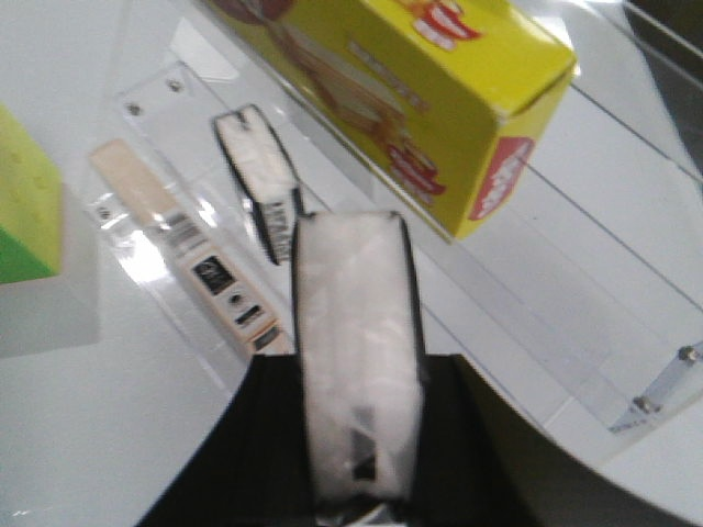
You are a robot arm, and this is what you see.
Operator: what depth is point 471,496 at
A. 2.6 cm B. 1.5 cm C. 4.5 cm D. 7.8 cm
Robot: D
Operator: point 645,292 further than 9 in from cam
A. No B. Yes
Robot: B
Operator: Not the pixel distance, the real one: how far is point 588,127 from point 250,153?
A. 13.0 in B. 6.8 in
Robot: A
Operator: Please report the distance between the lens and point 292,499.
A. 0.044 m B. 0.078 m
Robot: B
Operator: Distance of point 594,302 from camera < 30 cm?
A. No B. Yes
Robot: A
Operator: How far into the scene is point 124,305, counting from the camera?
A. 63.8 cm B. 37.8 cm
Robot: B
